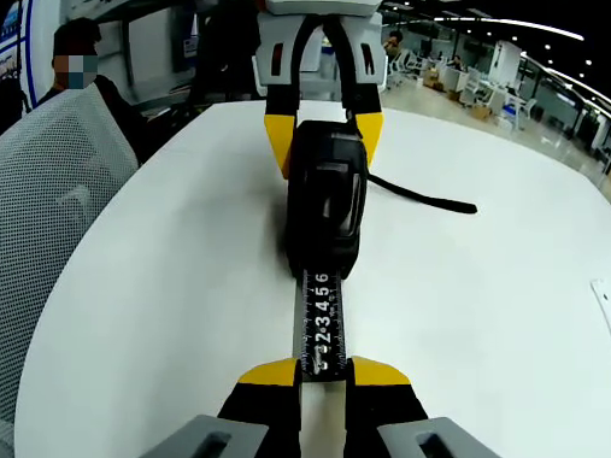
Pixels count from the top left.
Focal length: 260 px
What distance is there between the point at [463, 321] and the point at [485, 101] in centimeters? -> ~440.1 cm
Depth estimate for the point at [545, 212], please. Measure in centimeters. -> Its depth is about 25.2 cm.
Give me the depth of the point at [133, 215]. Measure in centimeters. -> The camera is 21.7 cm from the point at [133, 215].
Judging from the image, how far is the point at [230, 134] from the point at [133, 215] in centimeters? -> That's roughly 19.8 cm.
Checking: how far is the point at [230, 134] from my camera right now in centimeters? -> Somewhere near 35.6 cm.
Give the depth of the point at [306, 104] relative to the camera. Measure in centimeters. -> About 49.1 cm.
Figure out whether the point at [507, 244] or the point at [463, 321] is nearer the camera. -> The point at [463, 321] is closer to the camera.
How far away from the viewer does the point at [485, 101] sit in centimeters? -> The depth is 292.3 cm.
